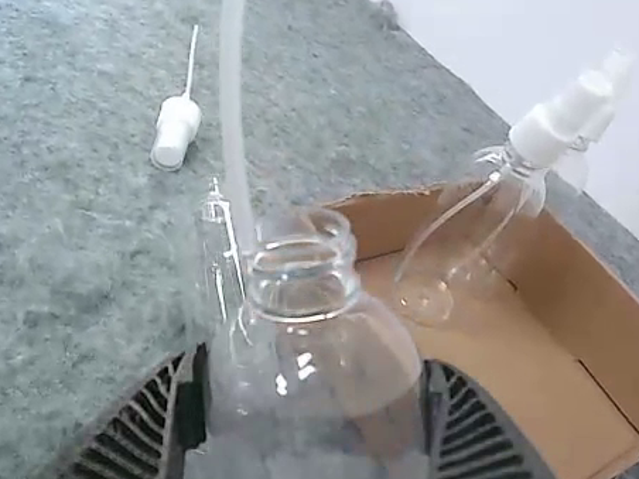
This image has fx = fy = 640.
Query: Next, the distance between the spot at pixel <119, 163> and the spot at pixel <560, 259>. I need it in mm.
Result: 243 mm
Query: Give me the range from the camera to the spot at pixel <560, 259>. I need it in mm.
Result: 350 mm
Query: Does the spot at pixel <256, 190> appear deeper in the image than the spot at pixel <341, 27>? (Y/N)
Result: N
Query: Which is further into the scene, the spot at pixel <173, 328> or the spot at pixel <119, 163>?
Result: the spot at pixel <119, 163>
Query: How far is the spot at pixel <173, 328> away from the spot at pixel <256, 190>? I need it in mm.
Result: 110 mm
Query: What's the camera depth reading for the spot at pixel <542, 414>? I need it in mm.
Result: 321 mm
